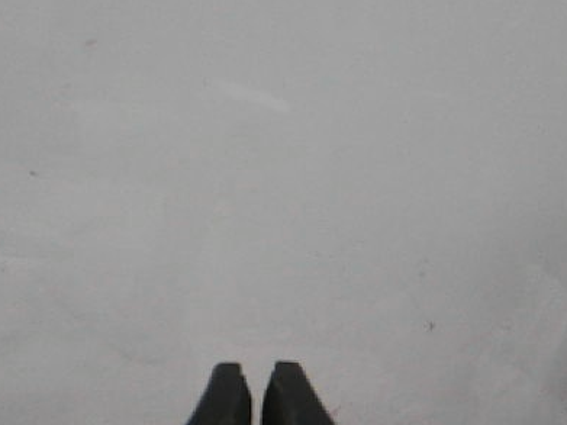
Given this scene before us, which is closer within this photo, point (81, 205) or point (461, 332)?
point (81, 205)

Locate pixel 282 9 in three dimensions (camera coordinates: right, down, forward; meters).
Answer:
(0.000, -0.055, 0.196)

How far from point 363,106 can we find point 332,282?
5.7 centimetres

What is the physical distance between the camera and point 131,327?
8.15 inches

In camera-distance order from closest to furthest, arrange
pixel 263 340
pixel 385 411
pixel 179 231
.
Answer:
pixel 179 231
pixel 263 340
pixel 385 411

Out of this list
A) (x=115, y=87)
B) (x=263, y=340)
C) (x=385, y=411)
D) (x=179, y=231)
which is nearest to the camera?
(x=115, y=87)

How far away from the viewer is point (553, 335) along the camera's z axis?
292 mm

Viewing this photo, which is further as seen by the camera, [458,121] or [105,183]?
[458,121]

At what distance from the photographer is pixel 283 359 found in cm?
23.3

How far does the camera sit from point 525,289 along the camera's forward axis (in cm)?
27.1

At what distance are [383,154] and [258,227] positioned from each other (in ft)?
0.15

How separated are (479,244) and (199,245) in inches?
4.02

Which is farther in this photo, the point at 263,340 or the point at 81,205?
the point at 263,340

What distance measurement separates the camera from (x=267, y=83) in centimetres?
20.0

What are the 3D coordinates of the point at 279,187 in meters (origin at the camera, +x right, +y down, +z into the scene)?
(-0.001, -0.007, 0.212)

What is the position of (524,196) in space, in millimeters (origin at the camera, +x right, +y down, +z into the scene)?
(84, -6, 252)

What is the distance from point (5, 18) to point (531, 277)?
0.20 m

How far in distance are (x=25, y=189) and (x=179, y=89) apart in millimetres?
48

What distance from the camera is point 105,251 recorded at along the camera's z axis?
196 mm

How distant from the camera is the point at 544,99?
0.24 meters

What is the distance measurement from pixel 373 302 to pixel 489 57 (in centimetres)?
8.7

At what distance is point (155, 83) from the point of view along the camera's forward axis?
18.7cm

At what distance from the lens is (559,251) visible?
10.64 inches
